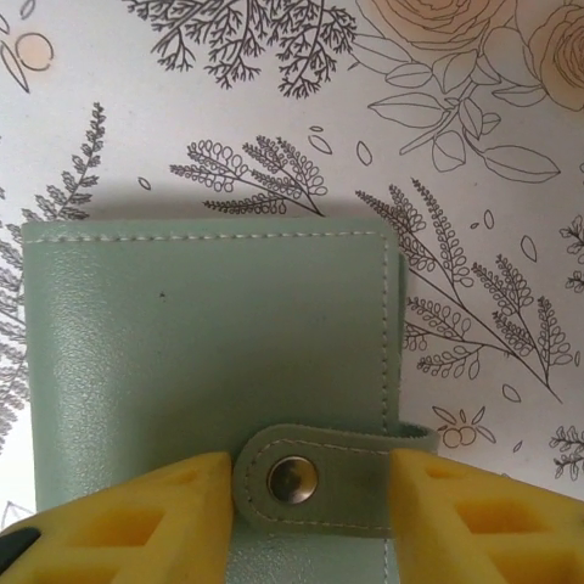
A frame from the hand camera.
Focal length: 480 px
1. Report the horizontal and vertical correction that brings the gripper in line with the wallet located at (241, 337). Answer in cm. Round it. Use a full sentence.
For the TCP to aim directly at the wallet located at (241, 337), the required in-plane correction is 1 cm left and 3 cm up.
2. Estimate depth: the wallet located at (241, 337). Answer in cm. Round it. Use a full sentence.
The wallet located at (241, 337) appears at a camera distance of 9 cm.
